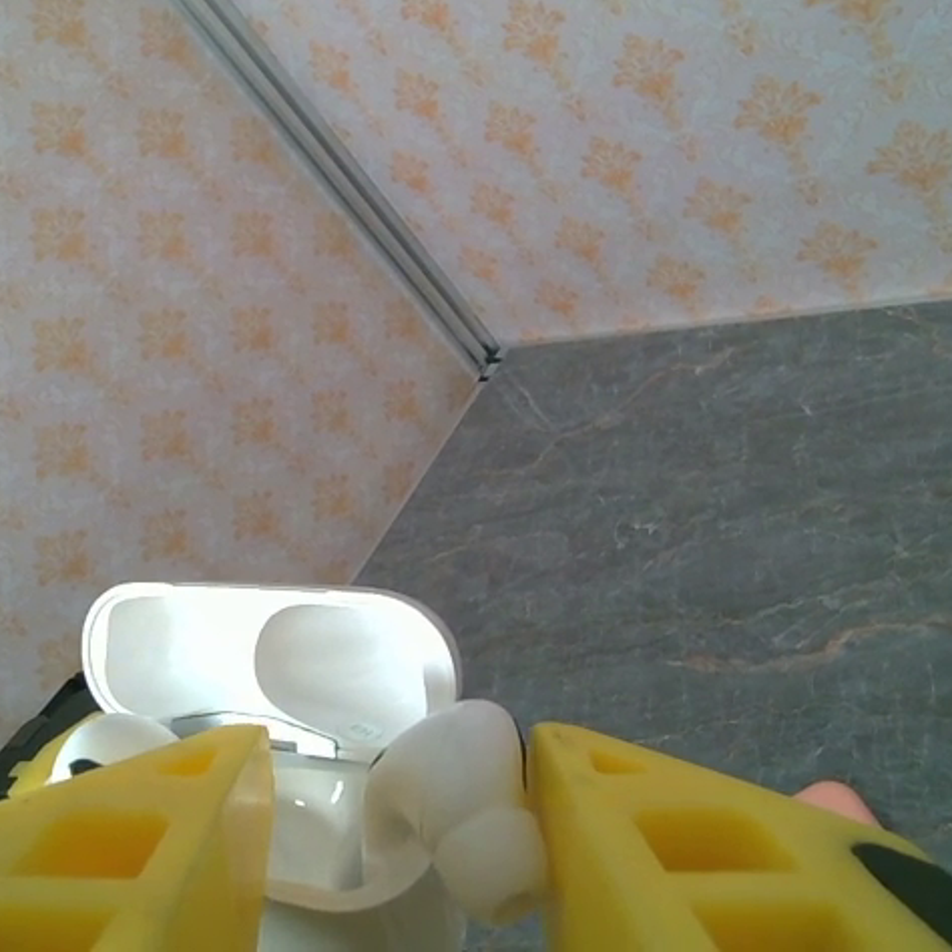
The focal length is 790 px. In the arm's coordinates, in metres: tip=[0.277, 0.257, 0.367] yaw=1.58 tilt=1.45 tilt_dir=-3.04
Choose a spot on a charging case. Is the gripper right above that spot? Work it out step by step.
Charging case: at (338, 669)
Where the gripper would land: (400, 758)
Gap right in the image ≈ -0.007 m
Gap up in the image ≈ 0.014 m
Image right, in the arm's axes = (cos(yaw), sin(yaw)) = (cos(1.58), sin(1.58)) = (-0.009, 1.000)
Image up, in the arm's axes = (-sin(yaw), cos(yaw)) = (-1.000, -0.009)
Move = gap right × image right + gap up × image up = -0.007 × (-0.009, 1.000) + 0.014 × (-1.000, -0.009) = (-0.014, -0.007) m
Goal = tip + move = (0.277, 0.257) + (-0.014, -0.007) = (0.263, 0.250) m
Length of the move = √((-0.014)² + (-0.007)²) = 0.016 m
Lined up (within 0.02 m)? 0.016 < 0.02, so yes
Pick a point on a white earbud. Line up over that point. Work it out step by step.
White earbud: at (444, 786)
Where the gripper would land: (400, 758)
Gap right in the image ≈ 0.008 m
Gap up in the image ≈ -0.009 m
Image right, in the arm's axes = (cos(yaw), sin(yaw)) = (cos(1.58), sin(1.58)) = (-0.009, 1.000)
Image up, in the arm's axes = (-sin(yaw), cos(yaw)) = (-1.000, -0.009)
Move = gap right × image right + gap up × image up = 0.008 × (-0.009, 1.000) + (-0.009) × (-1.000, -0.009) = (0.009, 0.008) m
Goal = tip + move = (0.277, 0.257) + (0.009, 0.008) = (0.286, 0.265) m
Length of the move = √(0.009² + 0.008²) = 0.012 m
Already lined up (within 0.02 m)? 0.012 < 0.02, so yes
